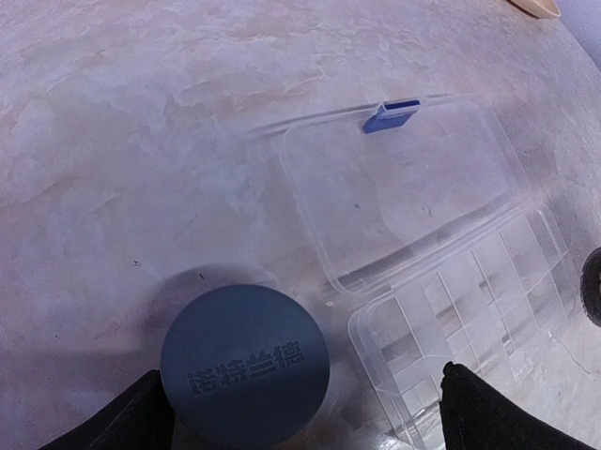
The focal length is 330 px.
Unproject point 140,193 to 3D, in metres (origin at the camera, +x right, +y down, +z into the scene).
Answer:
(-0.062, -0.013, 0.118)

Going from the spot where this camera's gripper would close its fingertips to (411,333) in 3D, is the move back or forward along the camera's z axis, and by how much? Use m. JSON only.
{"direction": "forward", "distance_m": 0.030}

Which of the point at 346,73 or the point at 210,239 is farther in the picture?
the point at 346,73

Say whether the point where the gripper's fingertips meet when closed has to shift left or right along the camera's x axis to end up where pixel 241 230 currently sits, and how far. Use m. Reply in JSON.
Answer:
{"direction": "left", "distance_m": 0.024}

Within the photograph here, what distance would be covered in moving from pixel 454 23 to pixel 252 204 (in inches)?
9.61

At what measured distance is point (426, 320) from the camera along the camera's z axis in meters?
0.128

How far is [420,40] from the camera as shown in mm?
200

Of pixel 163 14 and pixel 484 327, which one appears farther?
pixel 163 14

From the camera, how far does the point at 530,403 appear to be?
0.409 ft

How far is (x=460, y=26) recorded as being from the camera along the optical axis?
228 millimetres

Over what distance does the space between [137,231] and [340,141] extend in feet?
0.313

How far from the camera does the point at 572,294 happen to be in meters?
0.156

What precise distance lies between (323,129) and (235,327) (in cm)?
9.8

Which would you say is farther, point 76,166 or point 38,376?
point 76,166

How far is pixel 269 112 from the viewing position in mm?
145

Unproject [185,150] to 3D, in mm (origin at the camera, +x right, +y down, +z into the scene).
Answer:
(-48, -31, 129)

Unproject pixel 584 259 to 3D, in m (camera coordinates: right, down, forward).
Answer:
(0.195, 0.023, 0.170)

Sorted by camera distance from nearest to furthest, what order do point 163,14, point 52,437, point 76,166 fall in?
point 52,437 < point 76,166 < point 163,14

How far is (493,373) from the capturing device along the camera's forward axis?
4.96 inches

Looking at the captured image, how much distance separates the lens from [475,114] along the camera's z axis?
0.603 feet

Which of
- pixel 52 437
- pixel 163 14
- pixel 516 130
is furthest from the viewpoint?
pixel 516 130

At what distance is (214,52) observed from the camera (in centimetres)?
15.2

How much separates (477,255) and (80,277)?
172mm

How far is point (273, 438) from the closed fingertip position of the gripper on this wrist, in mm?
19

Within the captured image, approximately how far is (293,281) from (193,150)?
0.067 meters

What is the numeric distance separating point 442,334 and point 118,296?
12.8 cm

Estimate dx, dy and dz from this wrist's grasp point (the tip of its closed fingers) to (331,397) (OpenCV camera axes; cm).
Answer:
(1.0, 1.1, 1.5)
